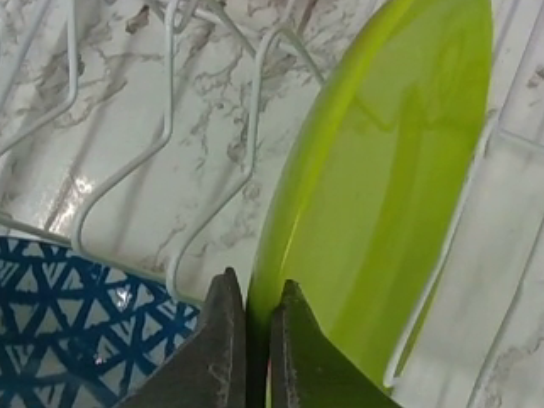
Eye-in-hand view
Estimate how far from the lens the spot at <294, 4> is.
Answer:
I'd estimate 26.5 cm.
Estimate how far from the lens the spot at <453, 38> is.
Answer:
I'd estimate 18.6 cm.
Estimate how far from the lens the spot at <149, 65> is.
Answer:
I'd estimate 26.1 cm.
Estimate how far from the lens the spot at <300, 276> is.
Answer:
I'd estimate 16.7 cm.
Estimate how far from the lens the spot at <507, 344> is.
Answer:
I'd estimate 26.1 cm.
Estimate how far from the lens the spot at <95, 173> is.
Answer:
I'd estimate 25.7 cm.
